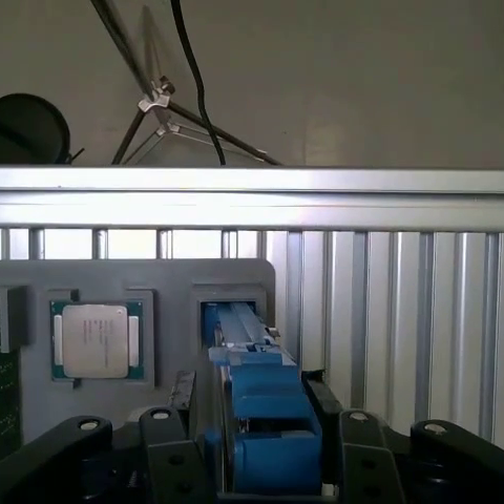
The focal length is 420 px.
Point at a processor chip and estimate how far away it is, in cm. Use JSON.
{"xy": [95, 330], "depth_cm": 23.3}
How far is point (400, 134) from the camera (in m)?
1.063
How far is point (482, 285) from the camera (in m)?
0.253
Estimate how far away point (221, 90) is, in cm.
105.9
